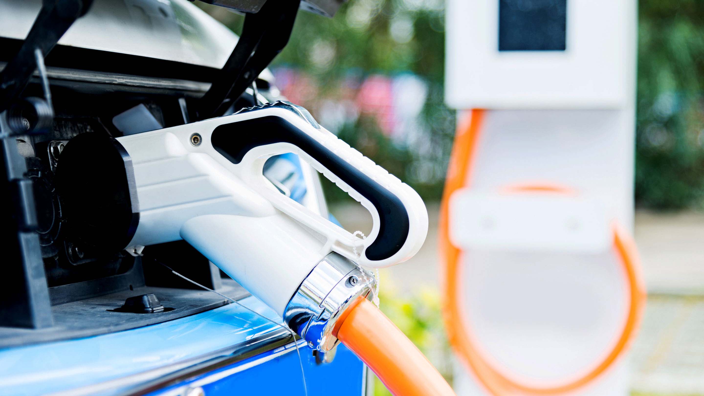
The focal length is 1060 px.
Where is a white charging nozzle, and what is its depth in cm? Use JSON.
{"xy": [240, 201], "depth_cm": 75.4}
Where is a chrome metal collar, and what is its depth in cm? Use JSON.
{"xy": [326, 299], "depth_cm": 72.6}
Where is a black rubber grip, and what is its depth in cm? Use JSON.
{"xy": [332, 162], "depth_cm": 73.9}
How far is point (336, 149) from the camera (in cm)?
74.0
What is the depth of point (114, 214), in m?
0.765
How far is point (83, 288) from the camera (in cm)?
82.2
